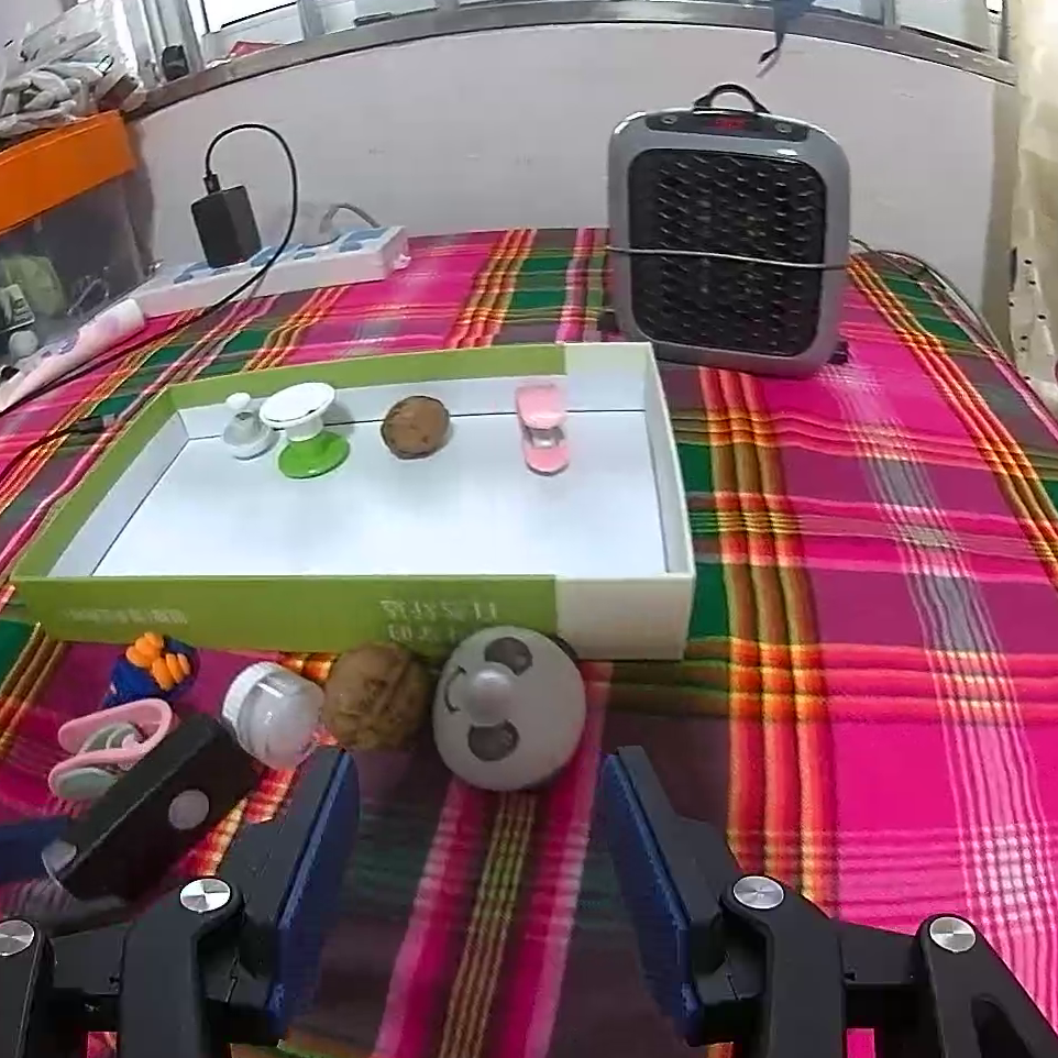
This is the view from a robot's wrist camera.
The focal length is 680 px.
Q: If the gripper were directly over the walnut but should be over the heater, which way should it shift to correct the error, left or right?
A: right
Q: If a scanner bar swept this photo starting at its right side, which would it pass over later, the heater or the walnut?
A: the walnut
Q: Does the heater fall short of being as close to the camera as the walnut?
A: yes
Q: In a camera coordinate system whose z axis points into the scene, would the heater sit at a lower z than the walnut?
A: no
